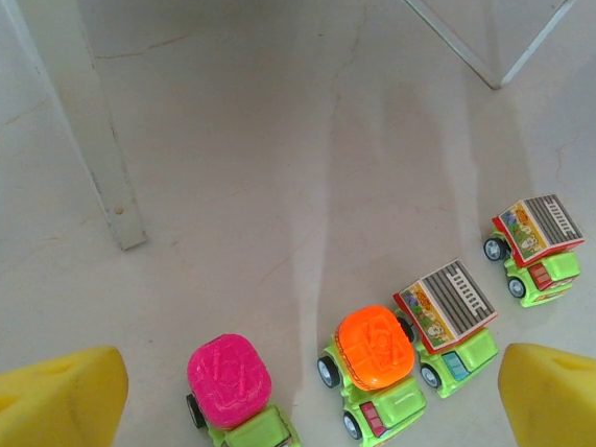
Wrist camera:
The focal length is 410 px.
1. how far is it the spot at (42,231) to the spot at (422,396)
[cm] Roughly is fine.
18 cm
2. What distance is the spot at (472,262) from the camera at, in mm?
225 mm
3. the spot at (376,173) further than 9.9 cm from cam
yes
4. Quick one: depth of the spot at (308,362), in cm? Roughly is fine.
18 cm
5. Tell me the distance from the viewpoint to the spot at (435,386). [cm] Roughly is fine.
18 cm
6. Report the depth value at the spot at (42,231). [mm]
186 mm
